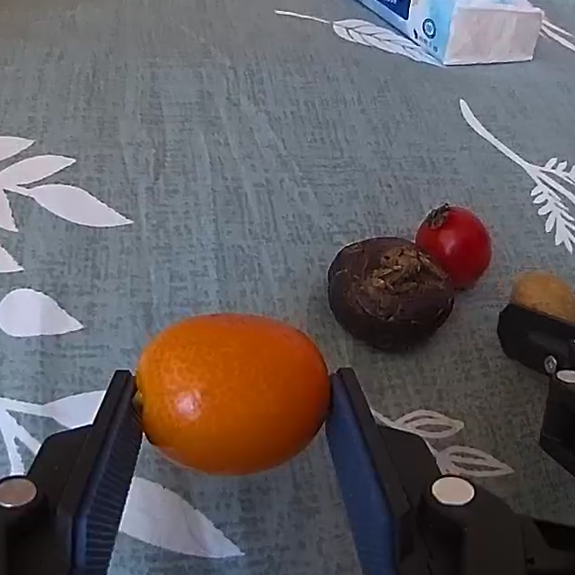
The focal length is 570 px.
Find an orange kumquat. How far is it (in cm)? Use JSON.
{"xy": [231, 393], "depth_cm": 10.3}
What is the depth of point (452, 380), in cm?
17.2
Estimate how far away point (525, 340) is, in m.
0.17
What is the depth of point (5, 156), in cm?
22.3
